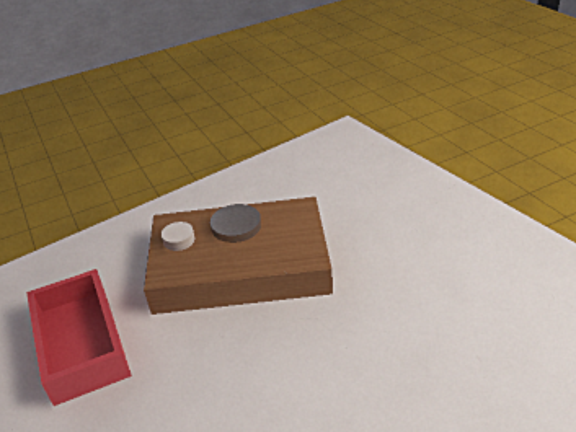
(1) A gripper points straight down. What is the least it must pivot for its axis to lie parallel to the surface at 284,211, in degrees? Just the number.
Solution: 90
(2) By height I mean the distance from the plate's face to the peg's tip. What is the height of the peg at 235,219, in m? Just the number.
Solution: 0.006
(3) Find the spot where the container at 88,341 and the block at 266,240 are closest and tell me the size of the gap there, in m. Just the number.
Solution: 0.024
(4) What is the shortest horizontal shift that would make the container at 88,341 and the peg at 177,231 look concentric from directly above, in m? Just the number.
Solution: 0.091
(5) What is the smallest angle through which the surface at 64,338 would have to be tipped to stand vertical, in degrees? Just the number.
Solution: 90
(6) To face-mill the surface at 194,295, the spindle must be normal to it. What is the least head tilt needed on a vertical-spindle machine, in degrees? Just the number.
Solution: 90
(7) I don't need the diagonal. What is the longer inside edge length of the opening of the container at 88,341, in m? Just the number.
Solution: 0.074
